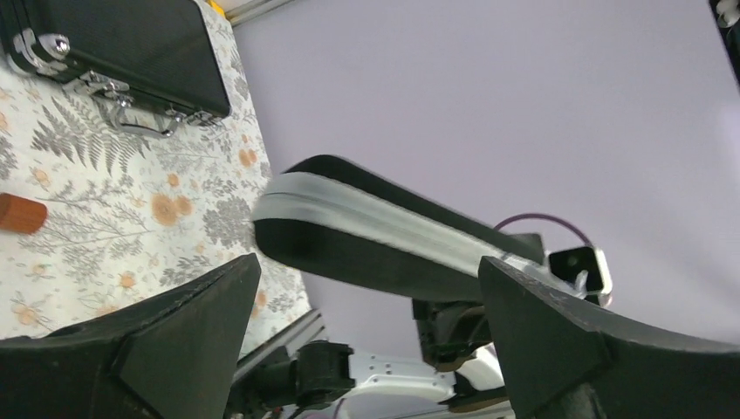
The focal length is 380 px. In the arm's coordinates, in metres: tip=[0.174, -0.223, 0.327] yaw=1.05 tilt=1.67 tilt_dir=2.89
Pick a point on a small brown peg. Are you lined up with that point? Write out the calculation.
Small brown peg: at (23, 214)
Where the gripper would land if lowered straight down: left of the image
Gap right in the image ≈ -0.033 m (measured in the arm's xy plane; from this camera angle, the point appears right of the landing spot)
Gap up in the image ≈ 0.142 m
Image right, in the arm's axes = (cos(yaw), sin(yaw)) = (cos(1.05), sin(1.05)) = (0.498, 0.867)
Image up, in the arm's axes = (-sin(yaw), cos(yaw)) = (-0.867, 0.498)
Move = gap right * image right + gap up * image up = -0.033 * (0.498, 0.867) + 0.142 * (-0.867, 0.498) = (-0.140, 0.042) m
Goal = tip + move = (0.174, -0.223) + (-0.140, 0.042) = (0.034, -0.181) m
Length of the move = sqrt((-0.140)^2 + 0.042^2) = 0.146 m
Lined up (within 0.02 m)? 0.146 >= 0.02, so no
